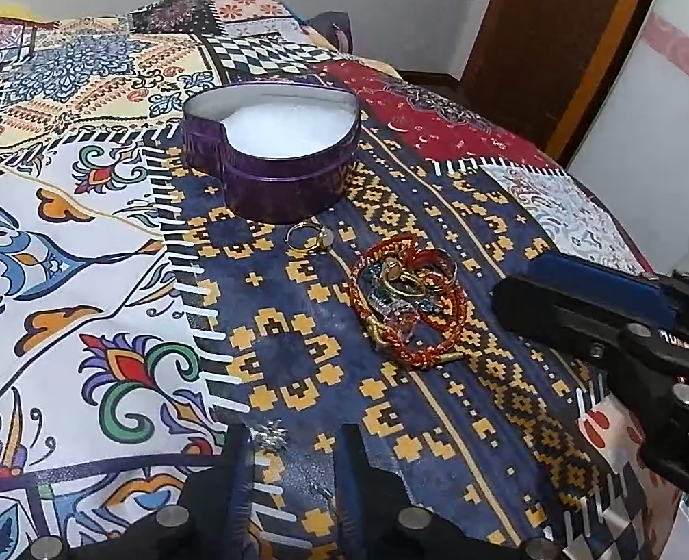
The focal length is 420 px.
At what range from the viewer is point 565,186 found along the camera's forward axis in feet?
0.982

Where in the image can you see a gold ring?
[308, 237]

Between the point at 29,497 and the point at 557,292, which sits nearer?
the point at 29,497

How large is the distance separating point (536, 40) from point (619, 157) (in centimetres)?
97.3

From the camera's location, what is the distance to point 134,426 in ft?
0.328

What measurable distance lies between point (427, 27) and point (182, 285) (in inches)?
82.27

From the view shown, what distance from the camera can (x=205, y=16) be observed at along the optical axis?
58.6 cm

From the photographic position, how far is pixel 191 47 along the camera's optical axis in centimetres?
30.3

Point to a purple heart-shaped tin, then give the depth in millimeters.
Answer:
(274,165), 174 millimeters

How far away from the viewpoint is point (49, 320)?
0.388 ft

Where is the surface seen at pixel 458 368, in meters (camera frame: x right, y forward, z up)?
(0.044, 0.153, -0.032)

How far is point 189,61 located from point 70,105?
103 mm

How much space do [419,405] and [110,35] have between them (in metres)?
0.397

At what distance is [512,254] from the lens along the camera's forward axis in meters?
0.204

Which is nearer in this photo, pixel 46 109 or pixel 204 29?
pixel 46 109

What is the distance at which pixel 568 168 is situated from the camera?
1113 millimetres

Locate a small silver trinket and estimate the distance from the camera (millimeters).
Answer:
(270, 437), 123 millimeters

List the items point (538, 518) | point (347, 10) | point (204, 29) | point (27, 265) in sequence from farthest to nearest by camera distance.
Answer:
point (347, 10), point (204, 29), point (27, 265), point (538, 518)

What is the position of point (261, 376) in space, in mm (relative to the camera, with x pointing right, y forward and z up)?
(-28, 139, -33)

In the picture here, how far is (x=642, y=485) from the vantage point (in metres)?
0.127
